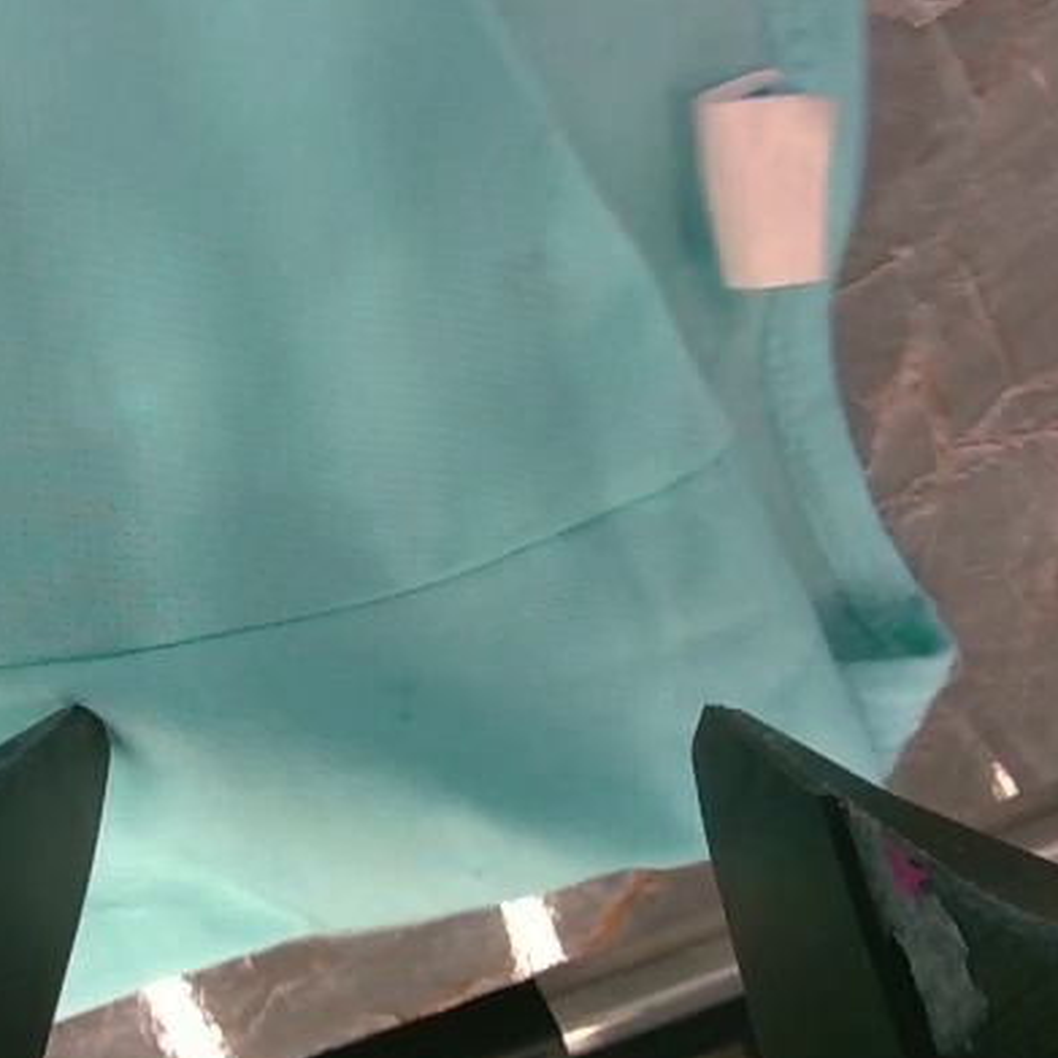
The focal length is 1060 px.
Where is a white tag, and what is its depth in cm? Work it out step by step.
Position in the image: (761, 144)
Edges: (764, 71), (764, 288)
Size in pixels = 288 - 71 = 217 px
Physical size ≈ 3.1 cm
Depth = focal length × physical size / size in pixels = 1060 × 3.1 / 217 = 15.1 cm
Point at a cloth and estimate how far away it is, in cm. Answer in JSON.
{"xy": [209, 336], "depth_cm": 15.0}
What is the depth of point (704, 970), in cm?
24.2
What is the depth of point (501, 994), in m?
0.234
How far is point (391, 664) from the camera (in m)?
0.174
